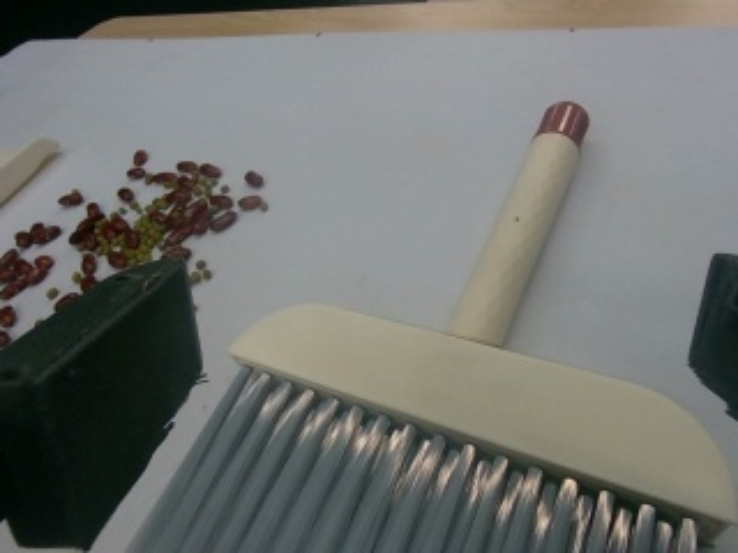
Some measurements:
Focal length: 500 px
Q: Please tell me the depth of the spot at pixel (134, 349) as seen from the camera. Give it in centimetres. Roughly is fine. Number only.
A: 7
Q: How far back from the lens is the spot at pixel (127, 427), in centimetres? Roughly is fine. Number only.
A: 7
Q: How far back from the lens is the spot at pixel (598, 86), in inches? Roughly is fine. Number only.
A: 11
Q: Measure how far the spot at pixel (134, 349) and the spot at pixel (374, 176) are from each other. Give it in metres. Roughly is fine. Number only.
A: 0.21
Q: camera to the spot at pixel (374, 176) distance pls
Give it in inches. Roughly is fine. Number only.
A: 11
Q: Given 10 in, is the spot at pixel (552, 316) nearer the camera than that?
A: Yes
